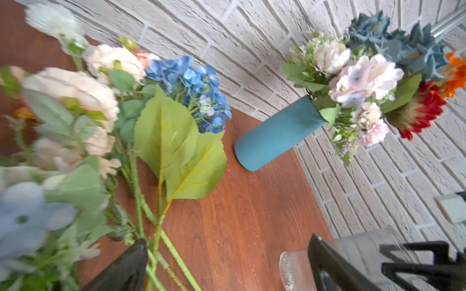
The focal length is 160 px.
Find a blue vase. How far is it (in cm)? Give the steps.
Pixel: (275, 135)
Edge pixels: (267, 119), (287, 149)
Apparent size = √((287 − 267)² + (149 − 119)²) = 36 px
Real size ≈ 8.4 cm
Distance from the camera = focal length × real size ÷ apparent size = 160 × 8.4 ÷ 36 = 37.3 cm
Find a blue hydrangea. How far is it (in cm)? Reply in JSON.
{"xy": [191, 85], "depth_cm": 31.3}
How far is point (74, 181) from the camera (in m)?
0.117
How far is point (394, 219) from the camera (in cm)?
55.9
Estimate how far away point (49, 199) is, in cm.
10.9
